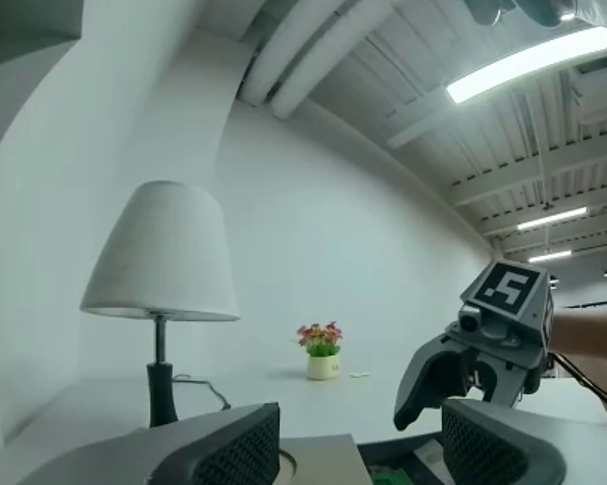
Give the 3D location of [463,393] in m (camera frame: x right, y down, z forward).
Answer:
(0.168, 0.160, 0.166)

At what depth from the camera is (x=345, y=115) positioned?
7.020 feet

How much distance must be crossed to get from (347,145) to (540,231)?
4.112 m

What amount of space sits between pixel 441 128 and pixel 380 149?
739 mm

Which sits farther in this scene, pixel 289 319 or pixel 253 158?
pixel 253 158

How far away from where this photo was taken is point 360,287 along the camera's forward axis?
161.4cm

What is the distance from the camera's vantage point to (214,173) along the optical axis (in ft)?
4.307

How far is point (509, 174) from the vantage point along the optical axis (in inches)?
86.31

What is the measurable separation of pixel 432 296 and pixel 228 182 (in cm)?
215.7

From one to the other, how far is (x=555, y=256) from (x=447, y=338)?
17.565 feet

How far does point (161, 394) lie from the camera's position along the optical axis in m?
0.238

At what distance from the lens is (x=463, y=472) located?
3.9cm

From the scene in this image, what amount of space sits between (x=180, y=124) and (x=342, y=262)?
49.96 inches

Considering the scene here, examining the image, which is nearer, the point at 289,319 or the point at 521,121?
the point at 289,319

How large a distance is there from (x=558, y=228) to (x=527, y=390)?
493.7cm

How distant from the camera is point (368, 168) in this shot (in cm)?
207.3

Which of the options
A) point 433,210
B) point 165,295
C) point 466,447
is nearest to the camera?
point 466,447

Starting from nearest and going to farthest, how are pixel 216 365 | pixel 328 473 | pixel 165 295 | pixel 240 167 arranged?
pixel 328 473 < pixel 165 295 < pixel 216 365 < pixel 240 167

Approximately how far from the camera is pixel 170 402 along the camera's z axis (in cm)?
24.4

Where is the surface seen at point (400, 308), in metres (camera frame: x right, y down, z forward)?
(0.851, 0.575, 1.787)

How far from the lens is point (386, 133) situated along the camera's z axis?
90.59 inches

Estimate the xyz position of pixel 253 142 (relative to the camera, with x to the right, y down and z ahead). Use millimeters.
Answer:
(-344, -673, 1513)

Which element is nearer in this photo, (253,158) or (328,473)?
(328,473)
